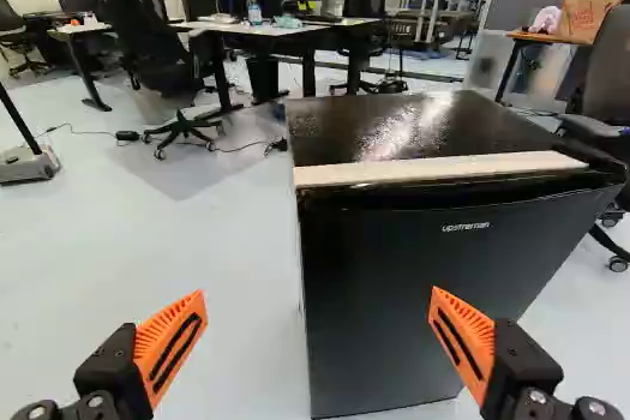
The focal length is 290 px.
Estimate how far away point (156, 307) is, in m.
1.15
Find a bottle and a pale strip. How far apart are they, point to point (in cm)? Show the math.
Bottle: at (255, 6), depth ≈ 185.3 cm
Pale strip: at (438, 168), depth ≈ 39.7 cm
Gap across the image ≈ 150.6 cm
Depth gap = 185.3 − 39.7 = 145.6 cm
Total distance = √(gap across the image² + depth gap²) = √(150.6² + 145.6²) = 209.5 cm
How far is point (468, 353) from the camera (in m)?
0.14
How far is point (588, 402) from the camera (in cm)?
10.3
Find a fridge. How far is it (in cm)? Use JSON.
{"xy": [401, 283], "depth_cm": 46.7}
